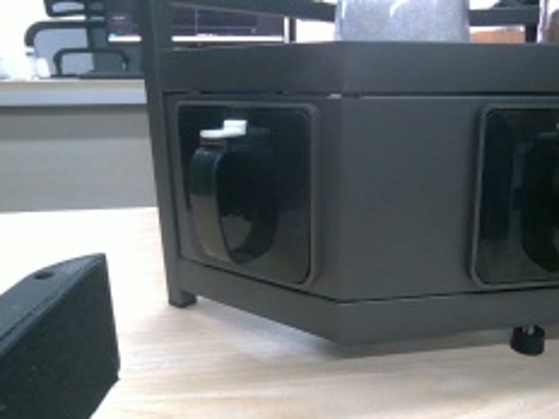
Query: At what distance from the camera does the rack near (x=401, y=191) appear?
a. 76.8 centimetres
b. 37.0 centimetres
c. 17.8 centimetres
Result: c
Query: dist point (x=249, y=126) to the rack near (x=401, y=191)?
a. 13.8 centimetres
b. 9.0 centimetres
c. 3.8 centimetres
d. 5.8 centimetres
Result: d
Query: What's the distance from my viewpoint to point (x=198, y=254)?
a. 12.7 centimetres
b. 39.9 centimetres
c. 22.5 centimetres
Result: c
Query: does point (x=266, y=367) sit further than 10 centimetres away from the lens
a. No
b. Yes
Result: b
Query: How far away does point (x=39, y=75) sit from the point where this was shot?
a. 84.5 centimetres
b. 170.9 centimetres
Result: b
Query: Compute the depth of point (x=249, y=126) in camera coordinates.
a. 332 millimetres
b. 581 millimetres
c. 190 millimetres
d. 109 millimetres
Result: c
